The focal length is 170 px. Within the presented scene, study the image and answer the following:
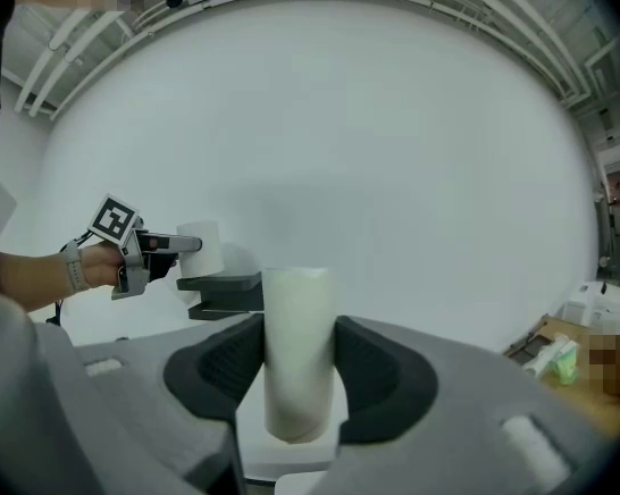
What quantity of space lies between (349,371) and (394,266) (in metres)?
0.36

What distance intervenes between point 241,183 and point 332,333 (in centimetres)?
40.1

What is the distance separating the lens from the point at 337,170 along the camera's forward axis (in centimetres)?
39.5

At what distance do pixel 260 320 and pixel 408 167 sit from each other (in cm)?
49.1

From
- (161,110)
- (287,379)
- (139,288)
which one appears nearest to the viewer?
(287,379)

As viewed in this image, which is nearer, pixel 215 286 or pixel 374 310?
pixel 215 286

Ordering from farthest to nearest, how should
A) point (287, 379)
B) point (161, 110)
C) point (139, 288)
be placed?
1. point (161, 110)
2. point (139, 288)
3. point (287, 379)

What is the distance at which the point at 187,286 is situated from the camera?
0.987 feet

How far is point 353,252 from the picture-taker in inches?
15.71

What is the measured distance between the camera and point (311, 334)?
9.9cm

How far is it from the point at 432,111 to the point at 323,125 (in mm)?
390

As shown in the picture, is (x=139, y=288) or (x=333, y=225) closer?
(x=139, y=288)

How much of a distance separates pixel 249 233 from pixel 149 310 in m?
0.41

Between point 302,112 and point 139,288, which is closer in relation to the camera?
point 139,288

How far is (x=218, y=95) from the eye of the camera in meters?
0.38

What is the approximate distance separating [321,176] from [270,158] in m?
0.14

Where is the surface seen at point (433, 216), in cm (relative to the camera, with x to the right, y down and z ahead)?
(32.8, -7.6, 40.4)

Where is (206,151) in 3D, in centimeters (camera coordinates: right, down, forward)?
(-28.8, -26.6, 38.4)

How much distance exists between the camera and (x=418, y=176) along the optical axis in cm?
40.1

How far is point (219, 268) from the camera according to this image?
0.32 m

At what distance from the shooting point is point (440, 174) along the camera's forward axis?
0.40 metres

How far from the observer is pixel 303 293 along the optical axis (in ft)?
0.31

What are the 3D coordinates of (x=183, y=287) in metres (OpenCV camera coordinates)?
(-0.260, 0.090, 0.301)
